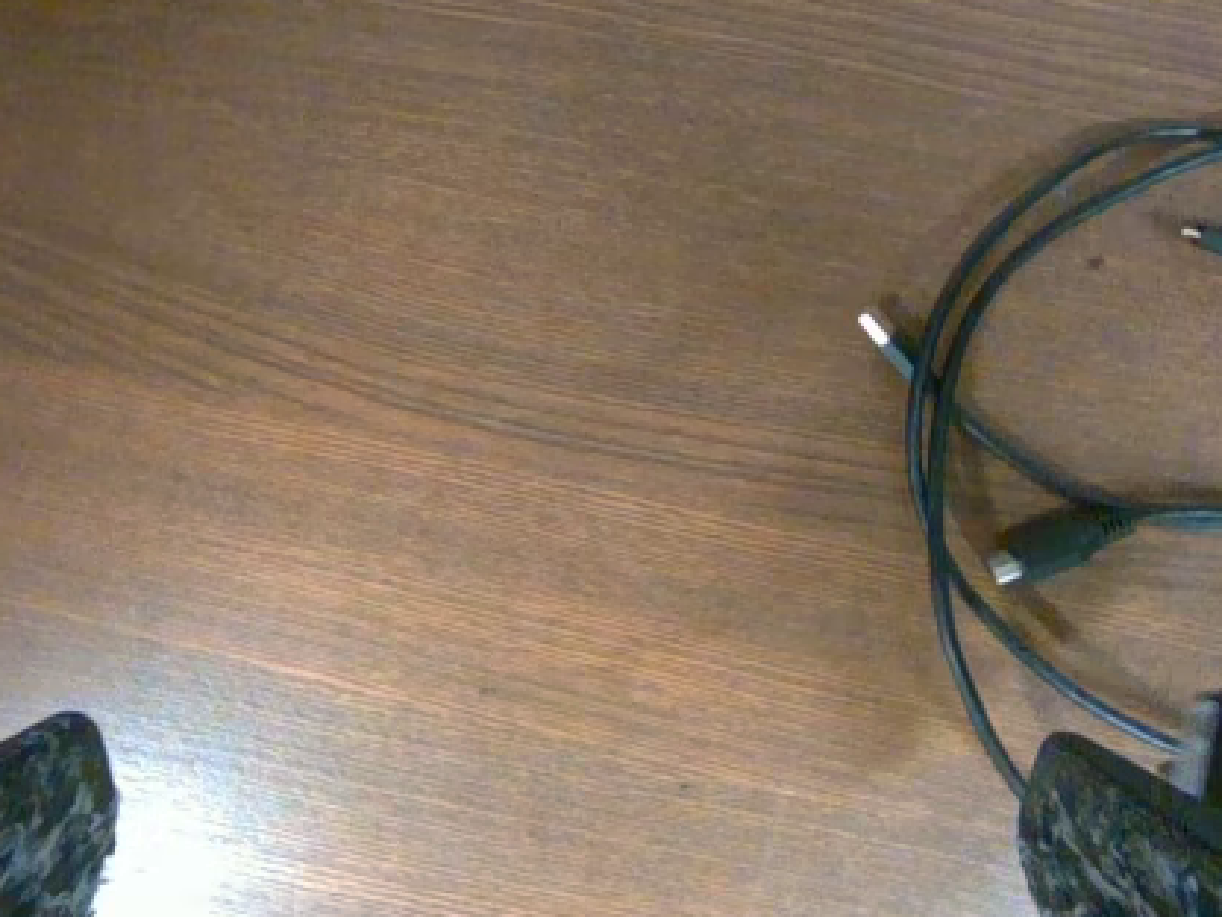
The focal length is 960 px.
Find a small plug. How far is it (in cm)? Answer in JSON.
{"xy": [1050, 542], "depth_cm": 34.3}
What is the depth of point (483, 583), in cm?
36.8
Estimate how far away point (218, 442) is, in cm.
38.3
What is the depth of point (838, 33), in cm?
37.3
